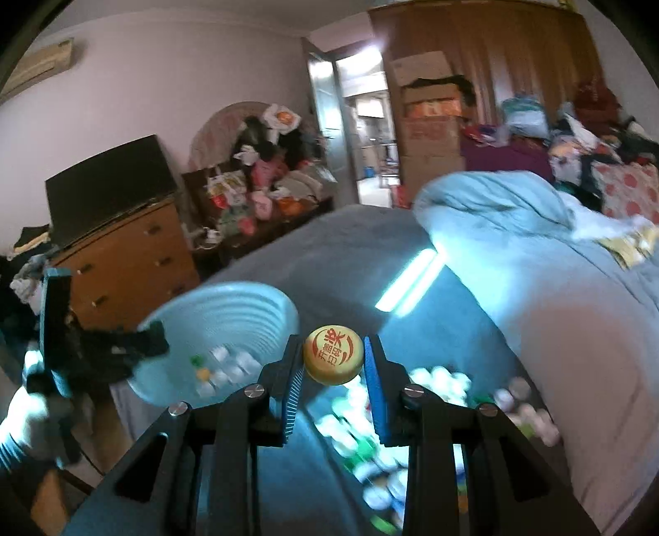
how about the spot at pixel column 428, row 241, is it farther than 40 centimetres from the camera
yes
Who's farther from the camera here, the spot at pixel column 140, row 108 or the orange cap at pixel column 332, row 360?
the spot at pixel column 140, row 108
Find the real distance, not the image one, between the spot at pixel column 211, row 386 and the orange cap at pixel column 332, row 360. Answer in cm. Round it.
~41 centimetres
Looking at this photo, what's the depth of the spot at pixel column 211, row 386, in cm? Round it.
~40 centimetres
what is distance of the spot at pixel column 369, row 146 to the camera
Answer in cm. Round it.
~449 centimetres
What is the distance between the camera and the spot at pixel column 140, row 294, in cm? Round it.
~107 centimetres
How far off is the spot at pixel column 441, row 275 from whoever took this picture, in cm? Round it.
~67 centimetres
how about the spot at pixel column 422, row 191, is it farther than 40 centimetres from the camera
yes
